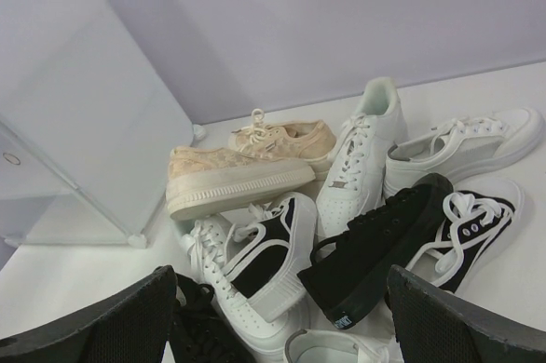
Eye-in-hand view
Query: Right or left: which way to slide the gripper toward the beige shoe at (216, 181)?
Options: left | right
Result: left
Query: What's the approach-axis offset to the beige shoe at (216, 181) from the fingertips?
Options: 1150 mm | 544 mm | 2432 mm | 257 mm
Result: 257 mm
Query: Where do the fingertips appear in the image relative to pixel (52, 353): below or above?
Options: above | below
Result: above
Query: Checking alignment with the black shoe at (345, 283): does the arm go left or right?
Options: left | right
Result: right
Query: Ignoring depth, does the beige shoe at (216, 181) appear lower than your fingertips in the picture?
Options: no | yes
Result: no
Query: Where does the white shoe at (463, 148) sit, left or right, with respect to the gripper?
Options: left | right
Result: right
